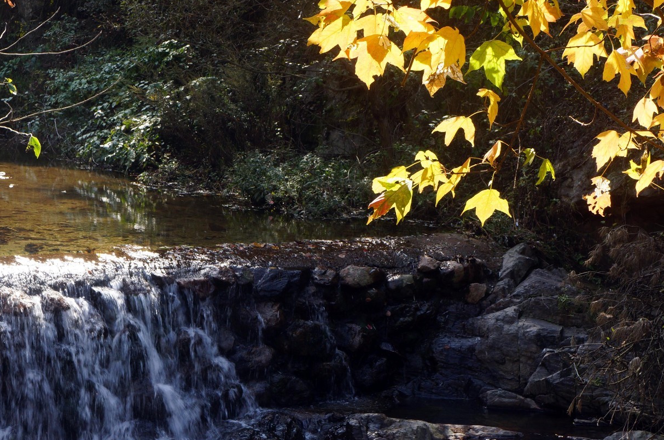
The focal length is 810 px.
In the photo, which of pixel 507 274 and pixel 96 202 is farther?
pixel 96 202

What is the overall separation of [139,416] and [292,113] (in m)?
6.28

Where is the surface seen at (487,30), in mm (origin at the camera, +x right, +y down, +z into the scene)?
(1909, -2345, 10167)

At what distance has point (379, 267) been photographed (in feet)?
25.4

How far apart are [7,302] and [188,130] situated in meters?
6.40

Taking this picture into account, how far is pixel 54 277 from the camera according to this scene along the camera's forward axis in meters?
6.51

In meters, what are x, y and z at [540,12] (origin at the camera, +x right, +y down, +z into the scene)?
(0.59, -0.60, 2.38)

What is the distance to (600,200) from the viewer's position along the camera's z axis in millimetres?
3221

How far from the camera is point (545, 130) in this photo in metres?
9.17

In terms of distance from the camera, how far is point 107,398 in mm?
6325

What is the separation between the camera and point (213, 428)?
637 centimetres

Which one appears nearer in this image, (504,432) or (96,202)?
(504,432)

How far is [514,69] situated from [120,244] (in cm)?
507

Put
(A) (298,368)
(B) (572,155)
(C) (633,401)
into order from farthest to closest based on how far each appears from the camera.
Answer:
(B) (572,155)
(A) (298,368)
(C) (633,401)

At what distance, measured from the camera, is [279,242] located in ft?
27.5

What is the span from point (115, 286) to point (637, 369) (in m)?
3.99

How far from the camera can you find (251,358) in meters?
6.82

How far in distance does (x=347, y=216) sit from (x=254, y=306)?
3.16 metres

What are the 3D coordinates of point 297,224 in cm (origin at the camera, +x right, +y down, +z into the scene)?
(-42, 5, 955)

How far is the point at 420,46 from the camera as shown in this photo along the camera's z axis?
189 centimetres

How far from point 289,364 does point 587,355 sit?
237 centimetres

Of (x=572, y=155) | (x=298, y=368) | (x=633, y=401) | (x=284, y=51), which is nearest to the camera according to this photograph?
(x=633, y=401)

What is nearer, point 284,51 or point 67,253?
point 67,253
